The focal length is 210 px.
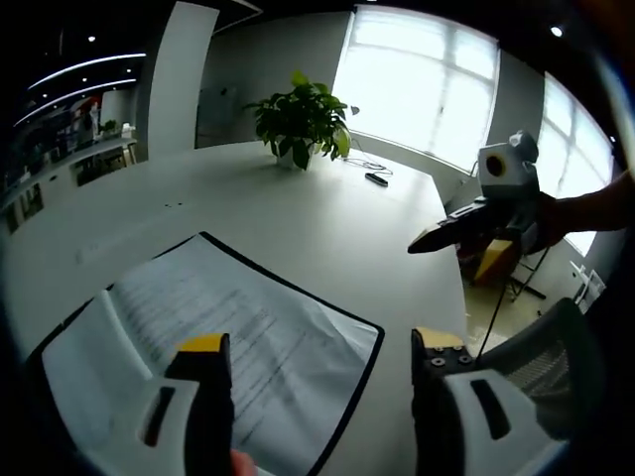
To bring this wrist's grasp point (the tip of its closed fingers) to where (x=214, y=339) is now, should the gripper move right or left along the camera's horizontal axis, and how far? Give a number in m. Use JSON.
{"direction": "left", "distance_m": 0.056}

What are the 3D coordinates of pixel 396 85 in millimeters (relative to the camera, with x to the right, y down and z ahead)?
(824, -1645, 1716)

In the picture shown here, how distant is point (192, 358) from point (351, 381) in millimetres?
147

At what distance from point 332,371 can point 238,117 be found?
3.218m

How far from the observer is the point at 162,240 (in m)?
0.278

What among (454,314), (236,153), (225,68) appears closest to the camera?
(454,314)

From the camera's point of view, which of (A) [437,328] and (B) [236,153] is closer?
(A) [437,328]

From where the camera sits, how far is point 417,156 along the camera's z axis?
1914 millimetres

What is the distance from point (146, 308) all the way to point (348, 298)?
0.251 m

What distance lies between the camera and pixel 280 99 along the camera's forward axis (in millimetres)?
598

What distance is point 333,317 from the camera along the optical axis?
22.1 centimetres

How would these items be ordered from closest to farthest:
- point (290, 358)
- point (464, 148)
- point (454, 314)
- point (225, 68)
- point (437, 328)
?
point (290, 358) → point (437, 328) → point (454, 314) → point (464, 148) → point (225, 68)

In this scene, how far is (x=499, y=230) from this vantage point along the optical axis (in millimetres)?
183

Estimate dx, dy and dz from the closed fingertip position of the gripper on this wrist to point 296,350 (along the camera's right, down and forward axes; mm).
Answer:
(-26, 49, 62)

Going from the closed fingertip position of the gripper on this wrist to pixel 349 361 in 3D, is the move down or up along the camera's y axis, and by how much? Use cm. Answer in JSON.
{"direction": "down", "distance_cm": 6.0}

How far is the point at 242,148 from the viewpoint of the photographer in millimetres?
994

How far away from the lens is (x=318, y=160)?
0.981 meters

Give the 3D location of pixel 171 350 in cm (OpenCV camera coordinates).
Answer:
(-14.0, 10.6, 13.8)

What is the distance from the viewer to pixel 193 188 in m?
0.466

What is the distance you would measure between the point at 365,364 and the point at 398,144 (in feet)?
7.431

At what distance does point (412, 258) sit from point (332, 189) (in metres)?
0.334

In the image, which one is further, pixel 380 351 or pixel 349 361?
pixel 380 351

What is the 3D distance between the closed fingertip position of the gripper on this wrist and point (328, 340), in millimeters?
88

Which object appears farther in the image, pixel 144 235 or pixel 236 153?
pixel 236 153

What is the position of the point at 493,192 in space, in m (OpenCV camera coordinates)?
(0.203, -0.053, 0.179)

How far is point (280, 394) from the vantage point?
0.137 meters

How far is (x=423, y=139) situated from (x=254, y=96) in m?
2.237
